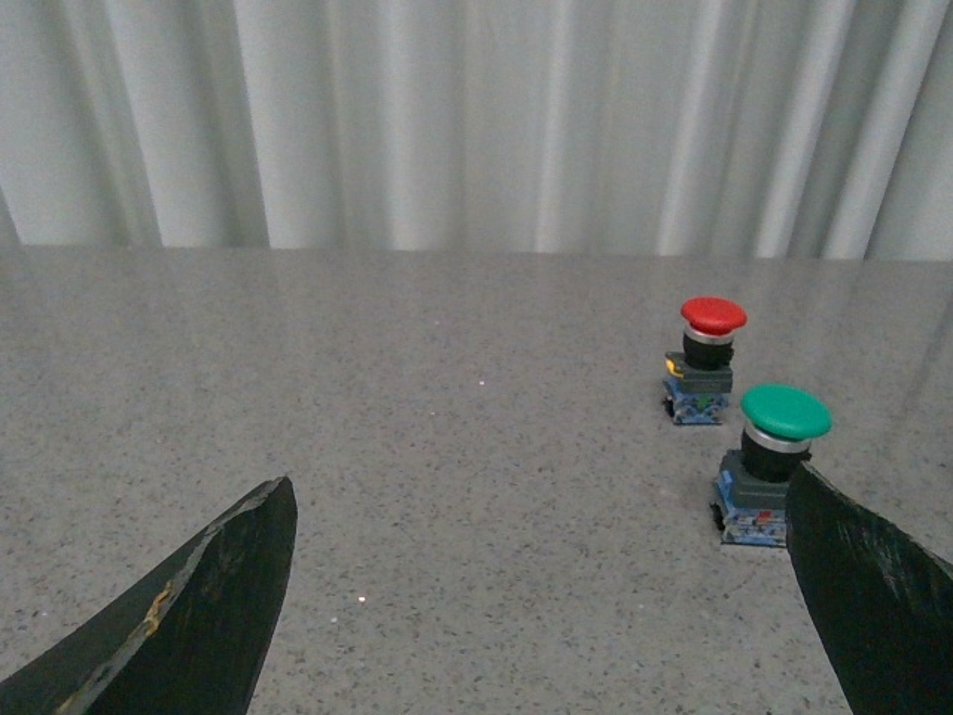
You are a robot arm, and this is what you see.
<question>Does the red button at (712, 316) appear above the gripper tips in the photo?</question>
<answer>yes</answer>
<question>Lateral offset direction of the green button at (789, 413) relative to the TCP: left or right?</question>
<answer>right</answer>
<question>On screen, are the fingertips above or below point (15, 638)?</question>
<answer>above</answer>
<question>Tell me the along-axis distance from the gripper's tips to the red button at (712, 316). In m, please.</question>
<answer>0.244</answer>
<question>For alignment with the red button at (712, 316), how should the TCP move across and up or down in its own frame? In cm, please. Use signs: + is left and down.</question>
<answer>[-13.3, 8.2]</answer>
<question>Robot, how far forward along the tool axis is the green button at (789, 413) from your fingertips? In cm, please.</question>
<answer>13.8</answer>
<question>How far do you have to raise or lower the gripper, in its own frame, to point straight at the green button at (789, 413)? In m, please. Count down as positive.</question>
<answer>0.079</answer>
